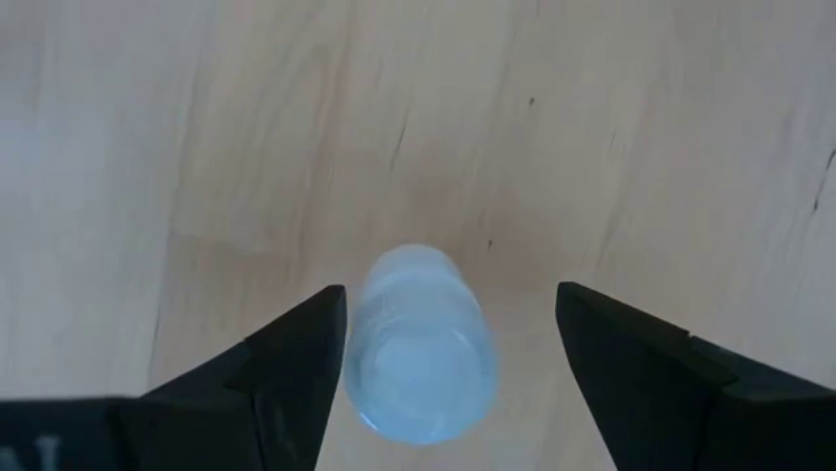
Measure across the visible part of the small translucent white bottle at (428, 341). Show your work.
Real span ≈ 3.3 cm
Edges: (344, 378), (482, 318)
Apparent span = √((482 - 344)² + (378 - 318)²) = 150 px
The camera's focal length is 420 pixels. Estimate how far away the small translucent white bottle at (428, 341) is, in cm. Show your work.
Depth = focal length · real span / apparent span = 420 · 3.3 / 150 = 9.2 cm
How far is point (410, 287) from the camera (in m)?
0.099
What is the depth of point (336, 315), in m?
0.092
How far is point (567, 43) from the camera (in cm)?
13.2
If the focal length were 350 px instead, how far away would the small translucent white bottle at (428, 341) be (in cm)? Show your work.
Depth = focal length · real span / apparent span = 350 · 3.3 / 150 = 7.7 cm
